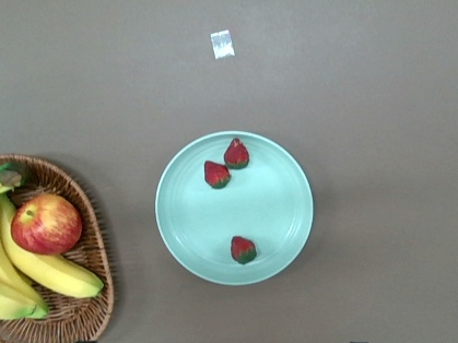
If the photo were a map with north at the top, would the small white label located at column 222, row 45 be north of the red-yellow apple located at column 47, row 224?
Yes.
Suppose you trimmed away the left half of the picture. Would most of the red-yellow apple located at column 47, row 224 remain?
No.
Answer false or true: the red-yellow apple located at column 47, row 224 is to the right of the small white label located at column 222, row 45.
False.
